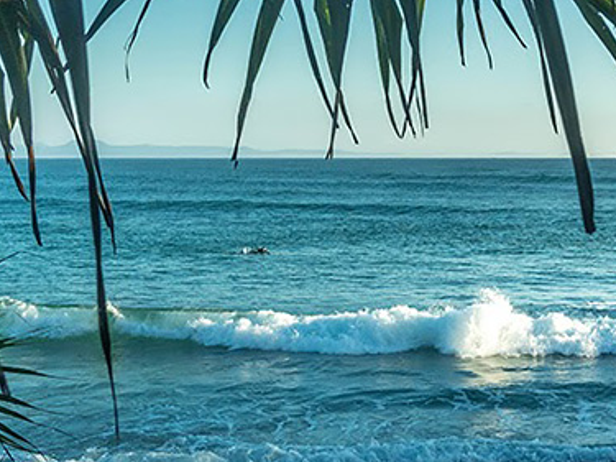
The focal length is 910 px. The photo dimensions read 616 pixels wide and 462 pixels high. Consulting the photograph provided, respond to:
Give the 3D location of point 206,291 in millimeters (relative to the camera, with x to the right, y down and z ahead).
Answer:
(-2681, 1613, 24340)

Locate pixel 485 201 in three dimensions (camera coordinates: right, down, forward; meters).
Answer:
(9.39, -1.57, 47.94)

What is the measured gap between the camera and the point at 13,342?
302cm

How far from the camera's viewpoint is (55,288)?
80.7ft

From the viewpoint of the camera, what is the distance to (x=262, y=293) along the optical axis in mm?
23696

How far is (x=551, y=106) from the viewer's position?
835mm

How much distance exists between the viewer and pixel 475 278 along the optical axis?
83.7 feet

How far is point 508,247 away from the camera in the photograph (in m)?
32.2

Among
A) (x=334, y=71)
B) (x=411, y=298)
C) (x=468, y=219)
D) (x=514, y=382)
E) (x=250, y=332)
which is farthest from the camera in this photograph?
(x=468, y=219)

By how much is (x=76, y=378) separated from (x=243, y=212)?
92.7 feet

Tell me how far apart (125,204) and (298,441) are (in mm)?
37734

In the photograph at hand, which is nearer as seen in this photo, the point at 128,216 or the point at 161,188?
the point at 128,216

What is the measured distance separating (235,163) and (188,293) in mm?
23224

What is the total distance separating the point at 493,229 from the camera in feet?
121

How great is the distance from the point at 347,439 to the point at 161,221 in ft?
98.3

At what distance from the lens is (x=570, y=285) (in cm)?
2428

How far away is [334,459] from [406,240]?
24478mm

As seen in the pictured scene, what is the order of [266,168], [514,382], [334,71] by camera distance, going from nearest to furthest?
[334,71] < [514,382] < [266,168]

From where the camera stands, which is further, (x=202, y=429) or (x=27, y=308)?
(x=27, y=308)

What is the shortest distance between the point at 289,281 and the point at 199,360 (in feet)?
30.4

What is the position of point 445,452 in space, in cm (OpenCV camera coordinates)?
(151, 243, 987)

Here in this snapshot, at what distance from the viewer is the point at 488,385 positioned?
13.8m

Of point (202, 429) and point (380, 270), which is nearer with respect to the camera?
point (202, 429)
